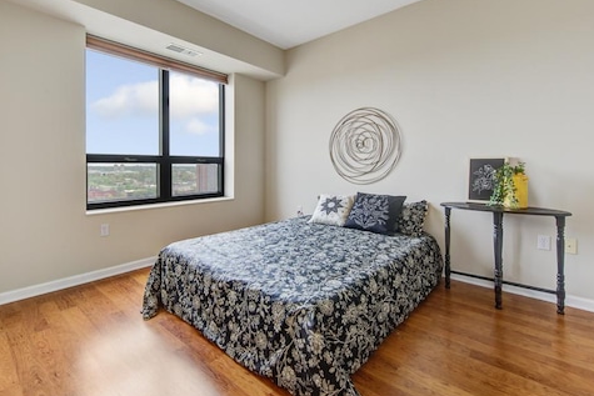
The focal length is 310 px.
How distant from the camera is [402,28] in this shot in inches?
124

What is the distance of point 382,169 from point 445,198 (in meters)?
0.68

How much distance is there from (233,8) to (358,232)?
2.54m

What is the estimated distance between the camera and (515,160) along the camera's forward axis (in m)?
2.68

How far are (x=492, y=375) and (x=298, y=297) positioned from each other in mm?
1078

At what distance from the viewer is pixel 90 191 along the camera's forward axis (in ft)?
9.25

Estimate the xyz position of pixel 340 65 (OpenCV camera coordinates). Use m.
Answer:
(0.49, -1.58, 3.60)

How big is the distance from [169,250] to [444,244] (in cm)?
248

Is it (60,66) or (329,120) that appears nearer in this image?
(60,66)

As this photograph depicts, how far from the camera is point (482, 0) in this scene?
273 cm

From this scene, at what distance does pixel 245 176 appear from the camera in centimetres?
422

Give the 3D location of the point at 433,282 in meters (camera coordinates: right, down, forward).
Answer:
(1.15, 0.72, 2.82)

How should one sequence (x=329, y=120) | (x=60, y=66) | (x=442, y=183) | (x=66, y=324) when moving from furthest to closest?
1. (x=329, y=120)
2. (x=442, y=183)
3. (x=60, y=66)
4. (x=66, y=324)

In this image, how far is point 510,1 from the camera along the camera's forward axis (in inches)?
103

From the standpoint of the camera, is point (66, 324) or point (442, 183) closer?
point (66, 324)

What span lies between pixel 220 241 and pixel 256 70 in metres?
2.46

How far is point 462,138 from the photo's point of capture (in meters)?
2.93

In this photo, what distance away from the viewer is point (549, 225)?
103 inches

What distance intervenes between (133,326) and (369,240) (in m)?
1.87

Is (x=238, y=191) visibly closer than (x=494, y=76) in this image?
No

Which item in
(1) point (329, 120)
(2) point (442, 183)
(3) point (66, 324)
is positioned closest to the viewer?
(3) point (66, 324)

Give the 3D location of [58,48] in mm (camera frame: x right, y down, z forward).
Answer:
(-2024, -1270, 2348)

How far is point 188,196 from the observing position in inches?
147
